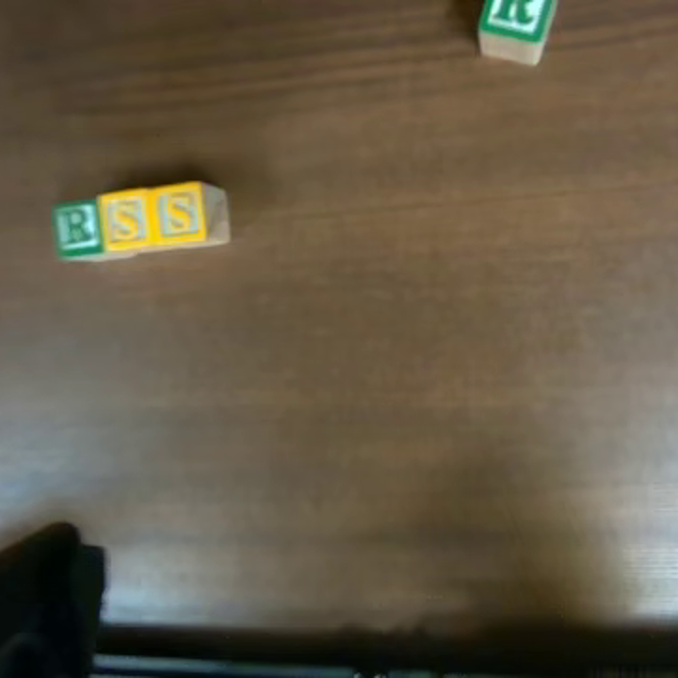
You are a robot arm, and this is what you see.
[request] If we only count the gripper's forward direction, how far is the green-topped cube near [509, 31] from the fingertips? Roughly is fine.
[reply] 24 centimetres.
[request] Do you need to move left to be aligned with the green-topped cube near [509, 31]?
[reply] Nope.
